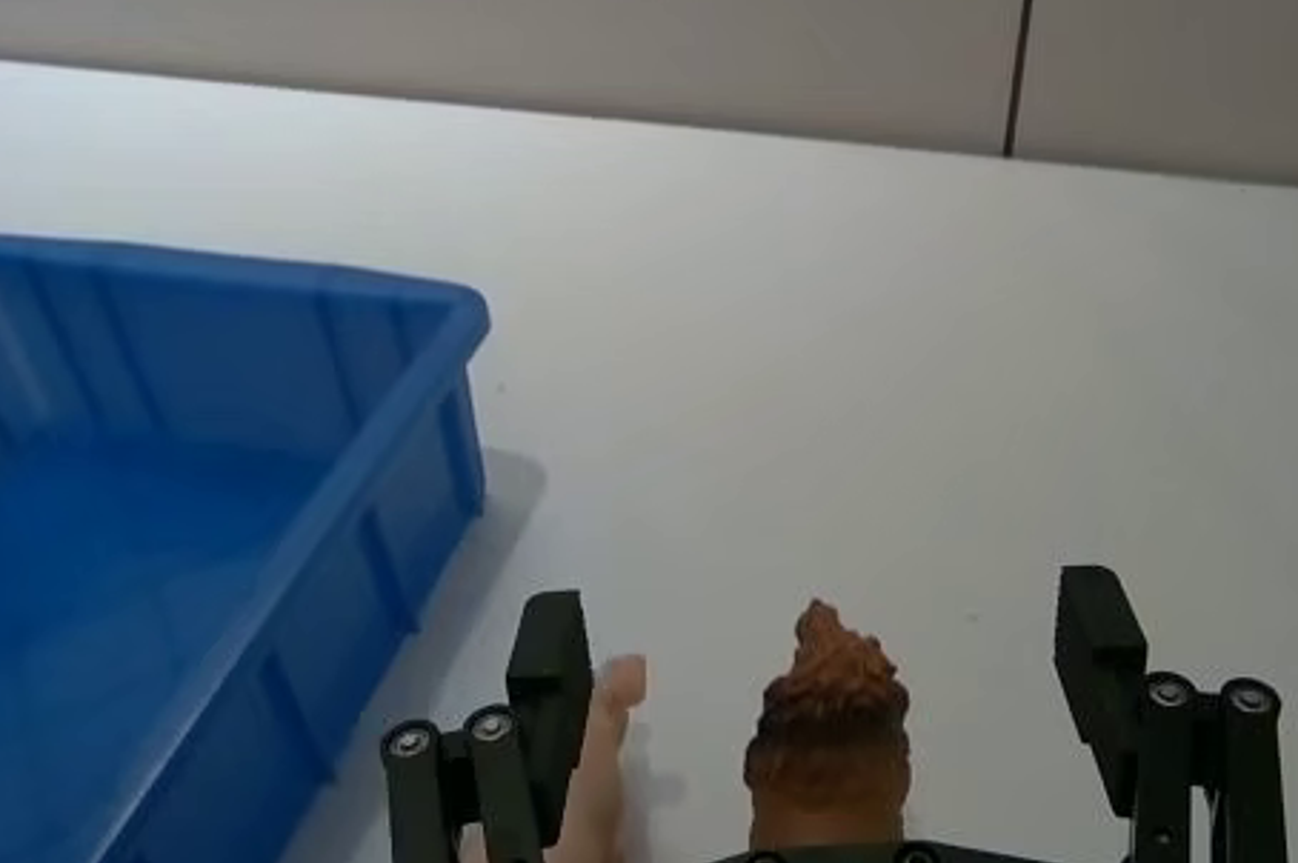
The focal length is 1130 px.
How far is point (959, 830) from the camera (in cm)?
27.4
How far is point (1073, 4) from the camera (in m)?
0.511
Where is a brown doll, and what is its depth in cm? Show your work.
Position in the image: (830, 750)
Edge pixels: (760, 725), (905, 720)
Size in the image = √((905 - 760)² + (725 - 720)²) = 145 px
Real size ≈ 2.8 cm
Distance from the camera = focal length × real size / size in the image = 1130 × 2.8 / 145 = 21.8 cm
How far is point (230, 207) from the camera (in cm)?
50.7
